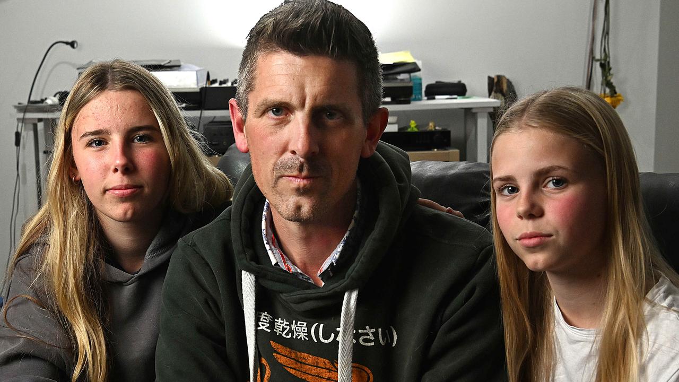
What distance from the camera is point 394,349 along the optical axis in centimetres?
119

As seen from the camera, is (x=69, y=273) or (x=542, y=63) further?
(x=542, y=63)

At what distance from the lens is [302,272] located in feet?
4.05

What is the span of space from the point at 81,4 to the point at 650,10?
10.2 feet

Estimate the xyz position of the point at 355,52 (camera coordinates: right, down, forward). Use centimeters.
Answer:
(3, -23, 114)

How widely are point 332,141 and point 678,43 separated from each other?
314 centimetres

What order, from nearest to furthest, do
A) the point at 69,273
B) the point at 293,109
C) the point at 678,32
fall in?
1. the point at 293,109
2. the point at 69,273
3. the point at 678,32

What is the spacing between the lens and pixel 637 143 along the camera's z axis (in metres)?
3.91

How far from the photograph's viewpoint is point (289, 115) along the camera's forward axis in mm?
1115

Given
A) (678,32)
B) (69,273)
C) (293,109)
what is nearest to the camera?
(293,109)

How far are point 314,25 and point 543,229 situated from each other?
49 centimetres

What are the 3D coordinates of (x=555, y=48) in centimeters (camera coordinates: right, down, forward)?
(121, -80, 379)

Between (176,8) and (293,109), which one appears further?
(176,8)

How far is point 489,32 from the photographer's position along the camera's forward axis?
12.4ft

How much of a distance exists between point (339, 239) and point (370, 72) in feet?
1.00

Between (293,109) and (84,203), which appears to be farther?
(84,203)

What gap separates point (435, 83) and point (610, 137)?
2.60m

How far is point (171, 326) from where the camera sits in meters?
1.27

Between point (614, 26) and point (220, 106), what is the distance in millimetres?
2233

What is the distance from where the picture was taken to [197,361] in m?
1.24

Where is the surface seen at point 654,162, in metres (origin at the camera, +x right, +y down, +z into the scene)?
(1.81, -0.16, 3.90)

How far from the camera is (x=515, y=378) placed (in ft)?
3.76

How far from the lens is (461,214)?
4.77ft
